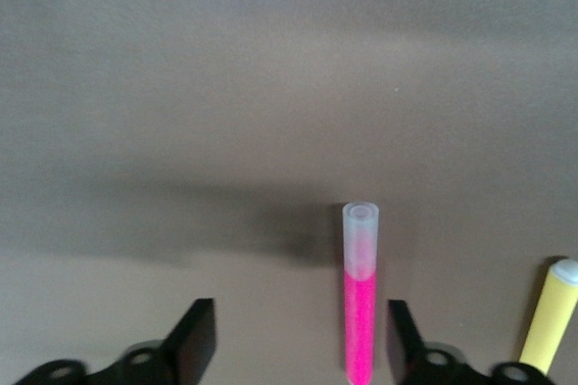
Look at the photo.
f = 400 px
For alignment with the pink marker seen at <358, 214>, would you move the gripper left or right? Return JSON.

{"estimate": "right"}

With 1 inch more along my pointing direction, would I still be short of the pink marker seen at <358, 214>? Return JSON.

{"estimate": false}

